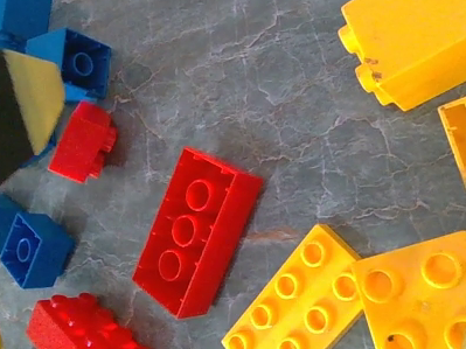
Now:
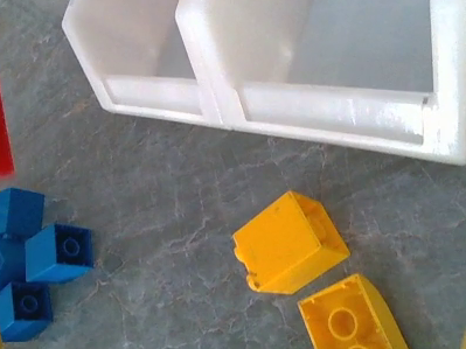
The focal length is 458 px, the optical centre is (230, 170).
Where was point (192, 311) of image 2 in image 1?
[245, 133]
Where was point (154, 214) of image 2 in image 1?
[202, 11]
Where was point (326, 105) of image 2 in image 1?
out of view
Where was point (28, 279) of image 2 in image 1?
hidden
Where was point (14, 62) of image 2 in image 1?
out of view
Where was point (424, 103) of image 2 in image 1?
out of view
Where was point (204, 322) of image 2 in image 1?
[263, 148]
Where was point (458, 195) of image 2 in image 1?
out of view
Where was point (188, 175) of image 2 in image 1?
out of view
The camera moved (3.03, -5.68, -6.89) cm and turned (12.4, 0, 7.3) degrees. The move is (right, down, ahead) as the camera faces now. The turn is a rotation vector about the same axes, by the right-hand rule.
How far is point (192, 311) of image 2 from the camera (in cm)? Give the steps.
In image 1: (245, 133)
Lens distortion: small
With the camera's turn undone = (245, 133) rotated by (-12.4, 0, -7.3) degrees = (247, 231)
Shift in y = 231 − 311 = -80 px
Pixels from centre = 231 − 170 = 61 px
Depth = (focal length × move down − pixels from centre × move ahead) / shift = (458 × (-5.68) − 61 × (-6.89)) / (-80) = (-2601.44 − (-420.29)) / (-80) = -2181.15 / (-80) = 27.3 cm
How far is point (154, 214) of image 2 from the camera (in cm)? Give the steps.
In image 1: (202, 11)
Lens distortion: small
With the camera's turn undone = (202, 11) rotated by (-12.4, 0, -7.3) degrees = (190, 120)
Shift in y = 120 − 214 = -94 px
Pixels from centre = 120 − 170 = -50 px
Depth = (focal length × move down − pixels from centre × move ahead) / shift = (458 × (-5.68) − (-50) × (-6.89)) / (-94) = (-2601.44 − 344.5) / (-94) = -2945.94 / (-94) = 31.3 cm
